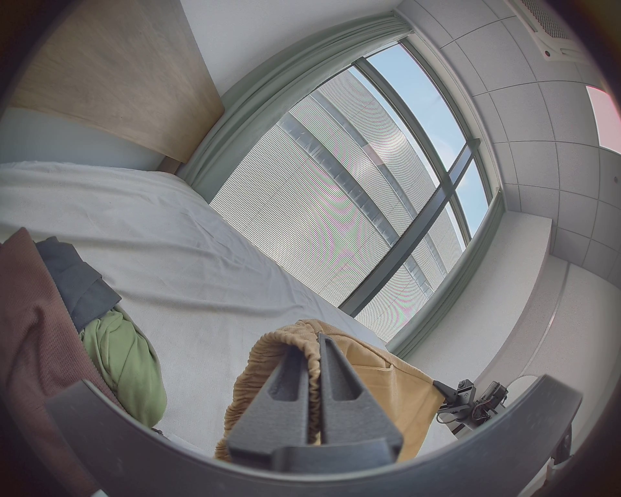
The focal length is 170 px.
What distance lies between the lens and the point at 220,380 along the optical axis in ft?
0.65

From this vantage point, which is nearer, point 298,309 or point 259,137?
point 298,309

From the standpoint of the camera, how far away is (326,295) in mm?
1383

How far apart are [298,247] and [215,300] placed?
2.886 feet

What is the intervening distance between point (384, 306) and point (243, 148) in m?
1.68

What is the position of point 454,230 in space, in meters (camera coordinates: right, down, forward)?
(1.619, -0.199, 1.528)

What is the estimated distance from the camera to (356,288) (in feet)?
4.76

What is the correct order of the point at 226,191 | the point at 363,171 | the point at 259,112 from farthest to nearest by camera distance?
the point at 363,171, the point at 226,191, the point at 259,112

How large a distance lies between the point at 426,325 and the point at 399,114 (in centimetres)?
212.3

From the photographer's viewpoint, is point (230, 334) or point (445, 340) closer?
point (230, 334)

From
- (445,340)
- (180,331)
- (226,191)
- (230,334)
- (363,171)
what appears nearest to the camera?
(180,331)

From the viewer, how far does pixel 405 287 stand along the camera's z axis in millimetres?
1474

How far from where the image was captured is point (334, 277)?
135.8 centimetres

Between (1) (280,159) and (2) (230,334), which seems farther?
(1) (280,159)

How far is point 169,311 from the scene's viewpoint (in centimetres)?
22.4

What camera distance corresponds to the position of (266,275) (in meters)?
0.72

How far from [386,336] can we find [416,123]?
212.1 cm

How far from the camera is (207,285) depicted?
359mm

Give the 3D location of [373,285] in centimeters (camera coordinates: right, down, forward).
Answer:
(53.7, 31.8, 136.0)

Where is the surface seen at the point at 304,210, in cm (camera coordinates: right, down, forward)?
(-4.0, -26.4, 114.7)

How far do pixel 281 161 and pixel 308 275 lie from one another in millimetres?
843

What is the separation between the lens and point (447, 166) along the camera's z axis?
1.38m

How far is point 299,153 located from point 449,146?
168.9cm
